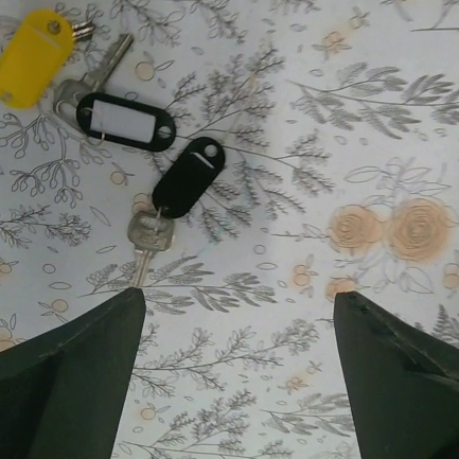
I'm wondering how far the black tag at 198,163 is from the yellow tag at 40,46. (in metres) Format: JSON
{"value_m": 0.089}
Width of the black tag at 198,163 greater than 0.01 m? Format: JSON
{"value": true}
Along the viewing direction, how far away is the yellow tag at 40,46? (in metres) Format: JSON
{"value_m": 0.187}
